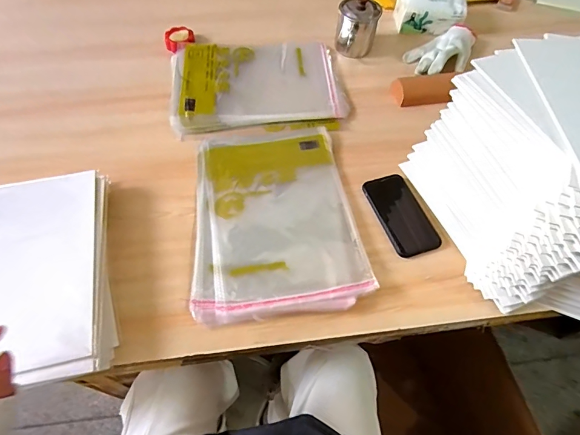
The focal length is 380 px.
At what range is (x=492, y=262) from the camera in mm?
540

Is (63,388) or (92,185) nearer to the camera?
(92,185)

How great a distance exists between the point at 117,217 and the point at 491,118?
56.8 centimetres

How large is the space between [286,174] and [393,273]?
0.246 metres

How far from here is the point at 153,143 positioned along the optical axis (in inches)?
27.74

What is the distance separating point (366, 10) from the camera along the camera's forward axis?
2.597 ft

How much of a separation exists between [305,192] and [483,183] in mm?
269

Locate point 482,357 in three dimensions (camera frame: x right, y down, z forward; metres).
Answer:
(0.474, 0.347, 0.948)

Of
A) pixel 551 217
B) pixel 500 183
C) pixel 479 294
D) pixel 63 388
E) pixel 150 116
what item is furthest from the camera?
pixel 63 388

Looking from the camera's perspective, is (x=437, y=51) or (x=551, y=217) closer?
(x=551, y=217)

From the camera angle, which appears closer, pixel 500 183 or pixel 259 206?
pixel 500 183

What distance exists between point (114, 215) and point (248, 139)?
0.268 m

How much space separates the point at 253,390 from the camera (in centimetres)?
102.0

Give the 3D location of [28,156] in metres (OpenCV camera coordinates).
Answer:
(-0.481, -0.112, 0.683)

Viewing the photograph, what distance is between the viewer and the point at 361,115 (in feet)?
2.452

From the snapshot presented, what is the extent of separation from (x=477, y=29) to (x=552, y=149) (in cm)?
60.3

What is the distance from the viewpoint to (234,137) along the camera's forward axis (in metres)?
0.705

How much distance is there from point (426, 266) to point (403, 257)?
36mm

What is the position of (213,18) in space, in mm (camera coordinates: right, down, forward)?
(-194, -504, 953)

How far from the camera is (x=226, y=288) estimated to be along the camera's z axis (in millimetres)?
549

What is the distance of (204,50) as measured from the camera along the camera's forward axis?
0.803 metres

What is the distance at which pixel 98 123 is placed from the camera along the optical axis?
73.0cm

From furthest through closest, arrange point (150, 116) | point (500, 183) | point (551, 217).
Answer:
point (150, 116) → point (500, 183) → point (551, 217)
